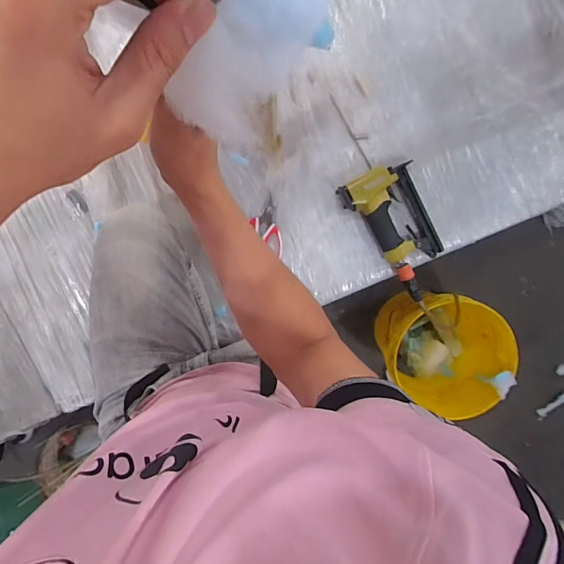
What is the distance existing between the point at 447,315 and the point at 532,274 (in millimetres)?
358

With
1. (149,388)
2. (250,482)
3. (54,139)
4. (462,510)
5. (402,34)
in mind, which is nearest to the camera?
(54,139)

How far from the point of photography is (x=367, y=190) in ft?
2.447

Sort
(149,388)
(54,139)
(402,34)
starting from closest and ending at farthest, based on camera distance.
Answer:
(54,139) < (149,388) < (402,34)

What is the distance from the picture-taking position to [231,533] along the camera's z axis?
222 millimetres

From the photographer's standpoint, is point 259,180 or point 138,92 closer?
point 138,92

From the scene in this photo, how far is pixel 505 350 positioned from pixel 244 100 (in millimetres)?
1178

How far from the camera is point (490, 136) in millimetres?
772

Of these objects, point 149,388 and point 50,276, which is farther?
point 50,276

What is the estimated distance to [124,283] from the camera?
2.059 feet

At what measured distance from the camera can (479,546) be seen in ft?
0.684

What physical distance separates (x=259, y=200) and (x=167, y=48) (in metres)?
0.622

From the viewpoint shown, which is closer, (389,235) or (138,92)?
(138,92)

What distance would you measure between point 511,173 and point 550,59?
0.203 meters

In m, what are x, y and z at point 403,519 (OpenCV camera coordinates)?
(0.063, 0.124, 0.220)

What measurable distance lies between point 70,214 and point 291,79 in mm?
471

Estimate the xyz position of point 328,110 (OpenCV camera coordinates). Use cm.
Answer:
(8.4, -31.0, 76.1)

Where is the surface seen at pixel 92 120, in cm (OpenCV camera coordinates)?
(-7.2, -6.2, 16.1)

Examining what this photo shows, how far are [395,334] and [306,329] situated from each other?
2.497ft

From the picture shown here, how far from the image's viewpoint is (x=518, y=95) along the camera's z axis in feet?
2.487

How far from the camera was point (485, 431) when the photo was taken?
155.4 centimetres

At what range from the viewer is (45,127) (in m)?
0.152

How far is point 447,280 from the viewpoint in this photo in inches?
55.19
